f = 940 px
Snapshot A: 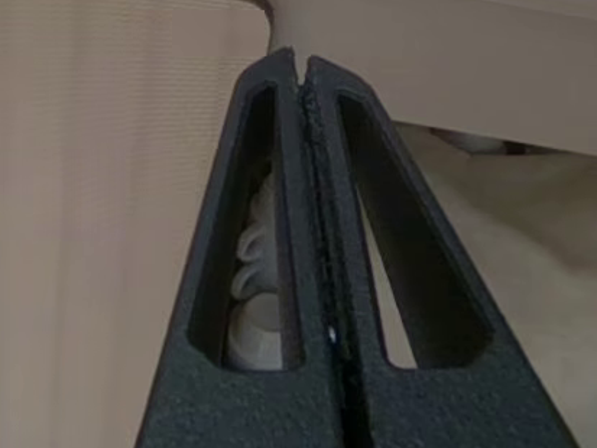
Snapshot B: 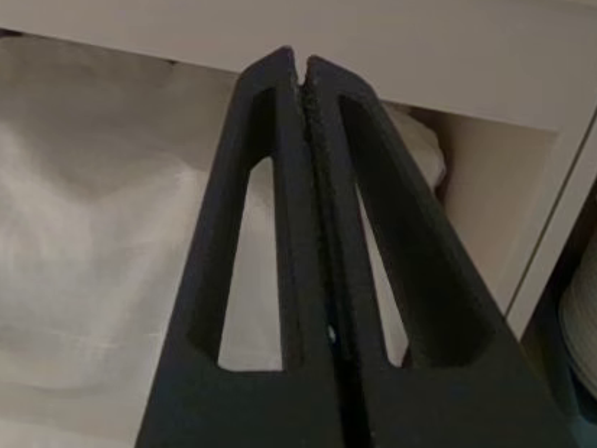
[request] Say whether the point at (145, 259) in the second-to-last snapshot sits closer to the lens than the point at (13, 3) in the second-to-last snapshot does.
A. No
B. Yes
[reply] A.
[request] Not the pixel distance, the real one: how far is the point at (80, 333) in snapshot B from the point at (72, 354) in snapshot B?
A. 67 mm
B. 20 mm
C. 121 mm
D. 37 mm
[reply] B.
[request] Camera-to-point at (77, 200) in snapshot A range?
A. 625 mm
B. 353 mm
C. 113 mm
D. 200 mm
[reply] A.
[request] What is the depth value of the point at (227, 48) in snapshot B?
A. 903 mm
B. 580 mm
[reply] B.
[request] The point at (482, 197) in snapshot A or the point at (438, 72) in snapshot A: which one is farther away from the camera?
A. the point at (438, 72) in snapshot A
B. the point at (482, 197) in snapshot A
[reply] B.
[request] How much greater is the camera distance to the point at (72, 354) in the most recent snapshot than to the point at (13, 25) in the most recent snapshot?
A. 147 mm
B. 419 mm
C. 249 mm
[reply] C.
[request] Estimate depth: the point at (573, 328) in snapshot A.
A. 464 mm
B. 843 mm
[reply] B.
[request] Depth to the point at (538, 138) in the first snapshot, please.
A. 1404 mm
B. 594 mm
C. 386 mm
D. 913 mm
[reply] B.
